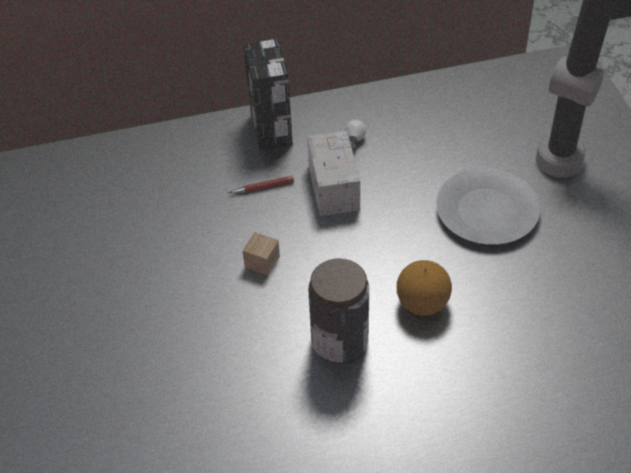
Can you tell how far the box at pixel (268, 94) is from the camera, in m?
1.71
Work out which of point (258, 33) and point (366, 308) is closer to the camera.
point (366, 308)
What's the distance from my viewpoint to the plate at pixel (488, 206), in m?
1.70
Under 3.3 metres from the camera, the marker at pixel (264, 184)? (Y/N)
Y.
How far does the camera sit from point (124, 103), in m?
2.14
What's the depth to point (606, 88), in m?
1.88
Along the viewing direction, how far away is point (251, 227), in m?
1.69
